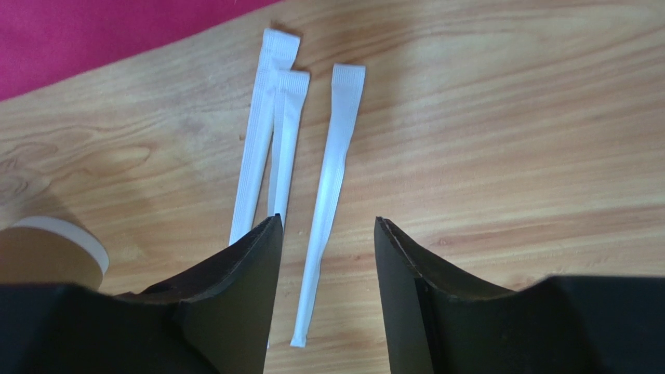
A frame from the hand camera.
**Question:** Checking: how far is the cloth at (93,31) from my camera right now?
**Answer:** ~0.134 m

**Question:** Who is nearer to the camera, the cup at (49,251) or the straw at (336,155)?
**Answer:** The straw

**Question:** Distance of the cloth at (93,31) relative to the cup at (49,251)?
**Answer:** ~0.144 m

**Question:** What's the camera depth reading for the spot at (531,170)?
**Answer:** ~0.177 m

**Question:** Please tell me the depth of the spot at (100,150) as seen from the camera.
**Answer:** ~0.181 m

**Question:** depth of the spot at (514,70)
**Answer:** ~0.148 m

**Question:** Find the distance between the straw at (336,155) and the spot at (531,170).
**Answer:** ~0.104 m

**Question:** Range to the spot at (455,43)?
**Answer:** ~0.142 m

